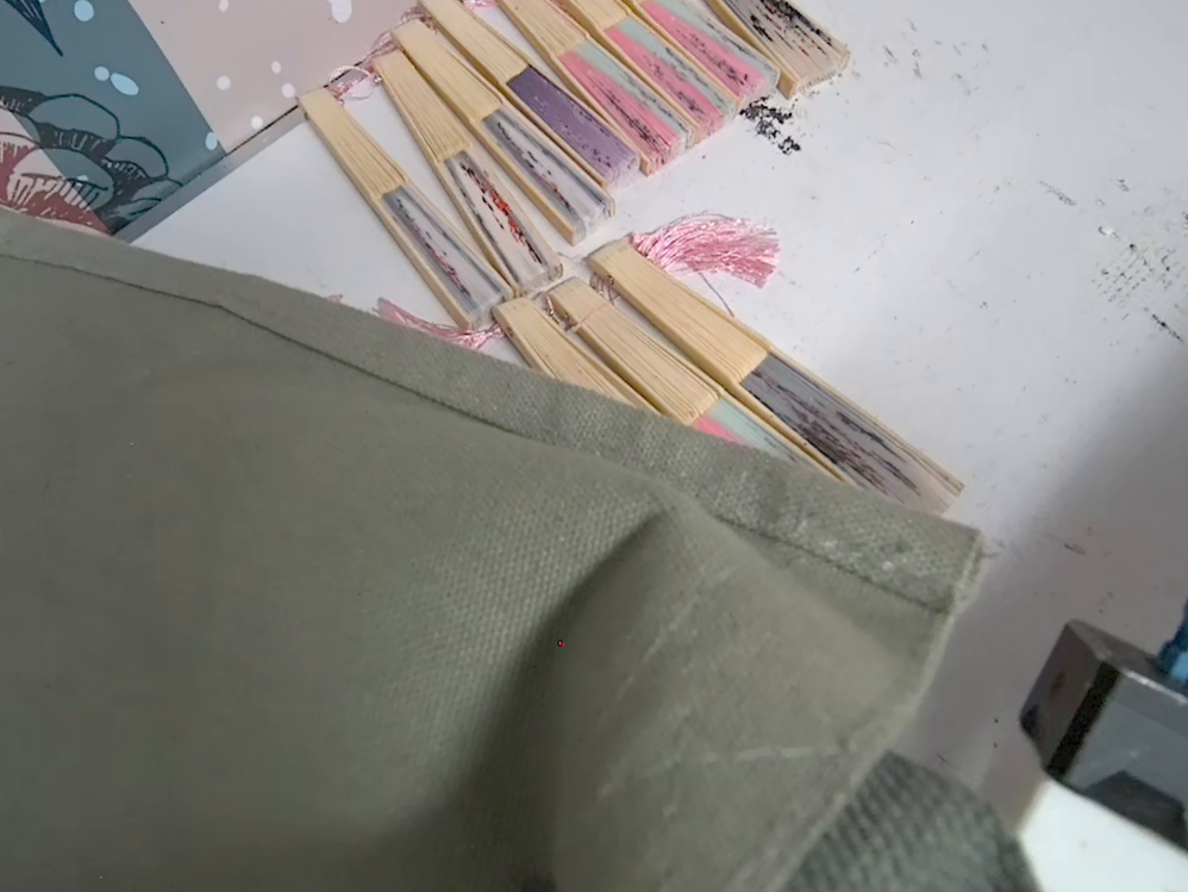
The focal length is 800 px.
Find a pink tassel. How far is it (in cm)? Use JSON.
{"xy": [729, 245], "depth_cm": 43.7}
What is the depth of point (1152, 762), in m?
0.141
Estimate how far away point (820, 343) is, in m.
0.405
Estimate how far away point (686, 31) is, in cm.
49.8
